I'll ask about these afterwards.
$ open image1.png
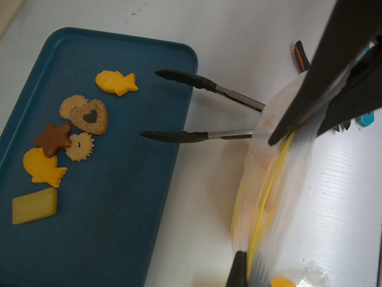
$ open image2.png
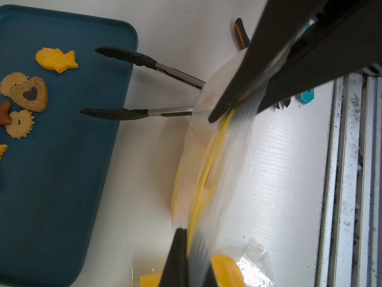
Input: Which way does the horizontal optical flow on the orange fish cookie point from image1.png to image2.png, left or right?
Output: left
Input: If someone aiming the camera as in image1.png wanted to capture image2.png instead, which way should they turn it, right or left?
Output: right
